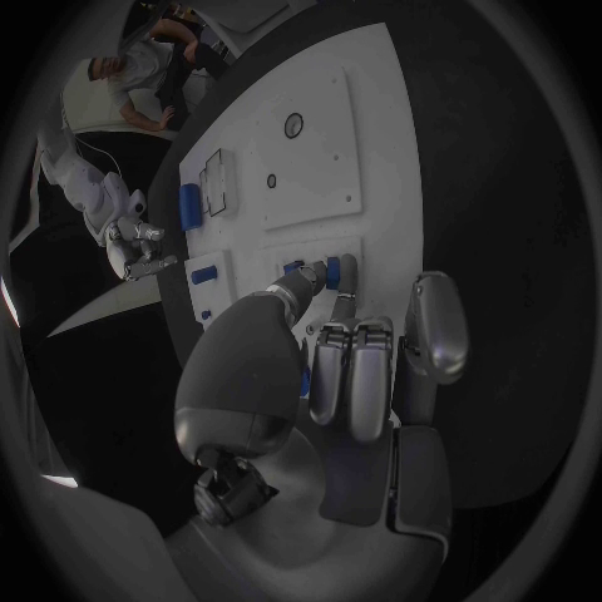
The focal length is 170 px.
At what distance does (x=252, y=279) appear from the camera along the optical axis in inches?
8.63

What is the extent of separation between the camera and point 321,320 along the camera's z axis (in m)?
0.18

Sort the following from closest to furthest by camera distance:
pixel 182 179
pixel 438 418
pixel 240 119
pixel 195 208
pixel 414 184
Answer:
pixel 414 184
pixel 438 418
pixel 240 119
pixel 195 208
pixel 182 179

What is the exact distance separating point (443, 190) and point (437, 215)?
0.058ft

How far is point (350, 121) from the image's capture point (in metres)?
0.11

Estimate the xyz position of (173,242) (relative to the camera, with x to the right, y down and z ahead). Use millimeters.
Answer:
(-325, -118, 347)

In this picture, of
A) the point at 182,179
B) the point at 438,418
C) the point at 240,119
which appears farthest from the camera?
the point at 182,179

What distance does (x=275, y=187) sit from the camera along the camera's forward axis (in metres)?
0.16

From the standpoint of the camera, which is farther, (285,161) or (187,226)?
(187,226)

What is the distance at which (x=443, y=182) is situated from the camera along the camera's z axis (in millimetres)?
96

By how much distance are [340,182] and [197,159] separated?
0.863 feet

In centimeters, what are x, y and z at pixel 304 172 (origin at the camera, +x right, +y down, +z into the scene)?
(0.0, -9.4, 14.0)

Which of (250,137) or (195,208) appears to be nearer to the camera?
(250,137)

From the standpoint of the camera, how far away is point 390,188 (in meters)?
0.12

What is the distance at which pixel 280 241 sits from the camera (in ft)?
0.60

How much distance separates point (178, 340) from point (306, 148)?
2.061ft

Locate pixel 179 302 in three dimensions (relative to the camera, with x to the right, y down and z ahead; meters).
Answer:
(-0.345, 0.003, 0.405)

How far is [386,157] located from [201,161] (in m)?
0.28

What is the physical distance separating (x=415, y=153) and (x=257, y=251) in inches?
6.87

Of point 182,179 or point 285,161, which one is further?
point 182,179

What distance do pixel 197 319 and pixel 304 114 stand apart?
0.34 metres

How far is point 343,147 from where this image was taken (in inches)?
4.62

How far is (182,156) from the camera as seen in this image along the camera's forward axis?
0.26 meters
